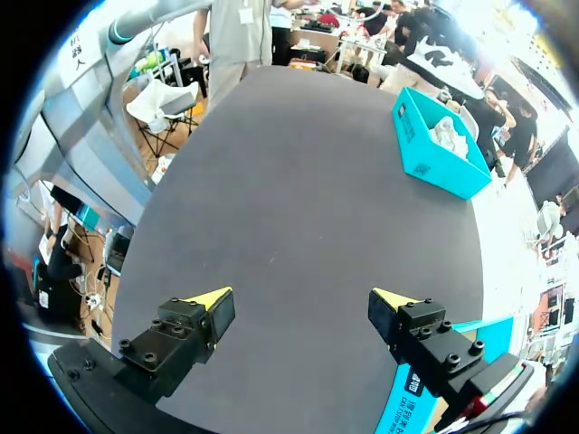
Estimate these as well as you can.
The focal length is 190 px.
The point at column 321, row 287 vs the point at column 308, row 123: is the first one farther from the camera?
no
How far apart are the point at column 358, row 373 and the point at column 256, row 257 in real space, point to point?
30.7 cm
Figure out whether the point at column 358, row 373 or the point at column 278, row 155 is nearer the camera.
the point at column 358, row 373
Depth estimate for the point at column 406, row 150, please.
48.1 cm
